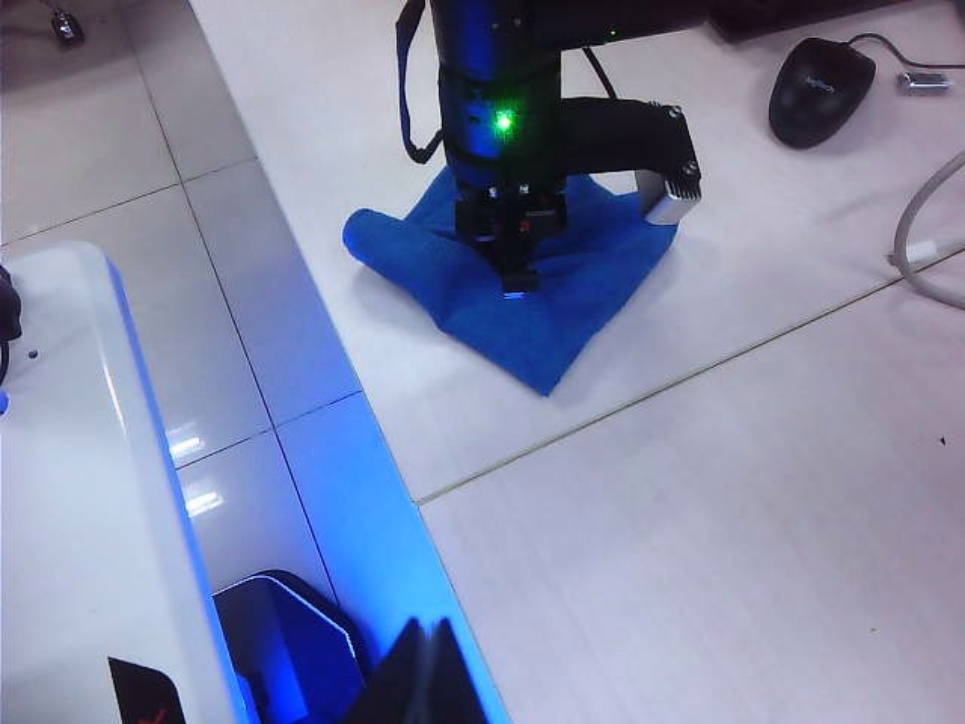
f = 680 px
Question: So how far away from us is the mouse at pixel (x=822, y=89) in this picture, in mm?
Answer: 483mm from the camera.

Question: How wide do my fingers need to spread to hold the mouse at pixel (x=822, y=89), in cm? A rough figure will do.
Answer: Close to 6cm.

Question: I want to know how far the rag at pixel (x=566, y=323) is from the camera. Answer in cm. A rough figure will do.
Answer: Depth: 42cm.

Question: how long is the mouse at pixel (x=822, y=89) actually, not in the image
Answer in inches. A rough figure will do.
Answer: Maybe 4in.

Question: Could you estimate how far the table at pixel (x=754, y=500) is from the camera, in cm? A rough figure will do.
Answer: 38cm, roughly.

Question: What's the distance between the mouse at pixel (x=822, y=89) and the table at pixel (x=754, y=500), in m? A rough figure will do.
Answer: 0.30m

